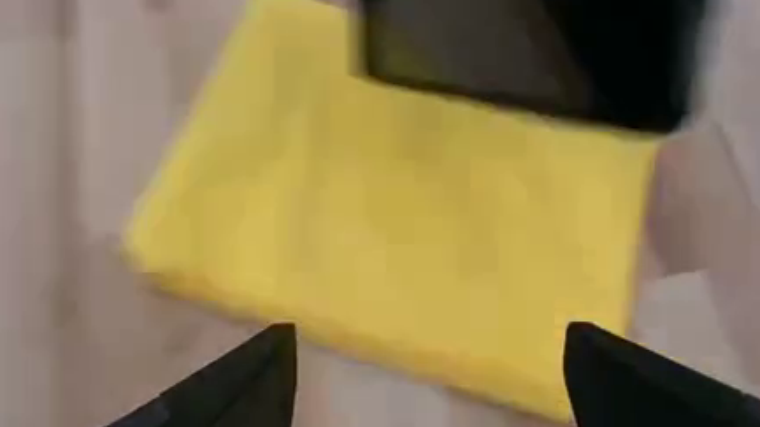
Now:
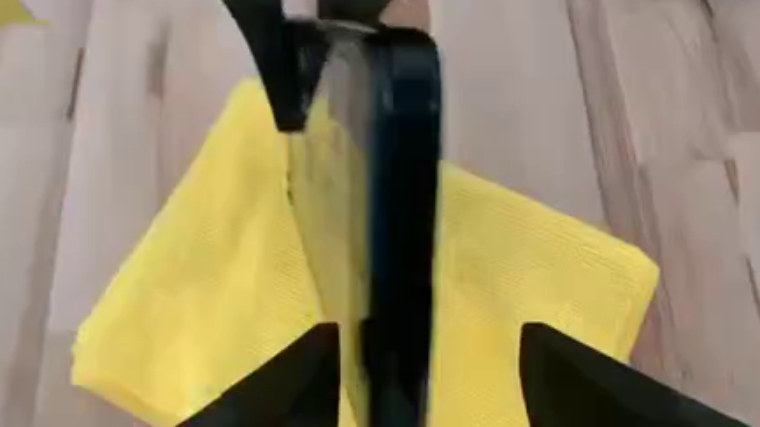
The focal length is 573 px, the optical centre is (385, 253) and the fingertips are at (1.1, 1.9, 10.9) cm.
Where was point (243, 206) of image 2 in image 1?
[282, 99]
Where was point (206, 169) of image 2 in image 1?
[239, 61]
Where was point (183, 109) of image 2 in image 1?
[192, 22]
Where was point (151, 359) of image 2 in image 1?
[219, 241]
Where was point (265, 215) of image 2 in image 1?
[309, 107]
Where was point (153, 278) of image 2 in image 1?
[204, 165]
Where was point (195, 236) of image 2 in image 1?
[240, 125]
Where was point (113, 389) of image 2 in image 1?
[183, 275]
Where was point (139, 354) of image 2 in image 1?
[204, 236]
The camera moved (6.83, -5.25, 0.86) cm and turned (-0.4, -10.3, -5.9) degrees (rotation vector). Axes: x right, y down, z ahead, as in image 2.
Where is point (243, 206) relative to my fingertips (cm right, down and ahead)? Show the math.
In image 1: (282, 99)
Lens distortion: small
With the camera's turn undone = (282, 99) rotated by (0.4, 10.3, 5.9) degrees = (402, 92)
Parallax in x = 402 - 243 = 159 px
Pixels from centre = 402 - 385 = 17 px
Depth = (focal length × move right - pixels from centre × move ahead) / parallax = (573 × 6.83 - 17 × 0.86) / 159 = (3913.59 - 14.62) / 159 = 3898.97 / 159 = 24.5 cm
Right of the camera = (x - centre x) × depth / focal length = (243 - 385) × 24.5 / 573 = -6.1 cm
Down from the camera = (y - centre y) × depth / focal length = (206 - 253) × 24.5 / 573 = -2.0 cm
From the fingertips = (right, down, depth) - fingertips = (-6.1, -2.0, 24.5) - (1.1, 1.9, 10.9) = (-7.2, -3.9, 13.6) cm
If I closed now, would that point be between the fingertips? no
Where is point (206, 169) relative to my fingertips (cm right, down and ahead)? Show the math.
In image 1: (239, 61)
Lens distortion: small
With the camera's turn undone = (239, 61) rotated by (0.4, 10.3, 5.9) degrees = (365, 53)
Parallax in x = 365 - 206 = 159 px
Pixels from centre = 365 - 385 = -20 px
Depth = (focal length × move right - pixels from centre × move ahead) / parallax = (573 × 6.83 - (-20) × 0.86) / 159 = (3913.59 - (-17.2)) / 159 = 3930.79 / 159 = 24.7 cm
Right of the camera = (x - centre x) × depth / focal length = (206 - 385) × 24.7 / 573 = -7.7 cm
Down from the camera = (y - centre y) × depth / focal length = (169 - 253) × 24.7 / 573 = -3.6 cm
From the fingertips = (right, down, depth) - fingertips = (-7.7, -3.6, 24.7) - (1.1, 1.9, 10.9) = (-8.8, -5.5, 13.8) cm
If I closed now, would that point be between the fingertips? no
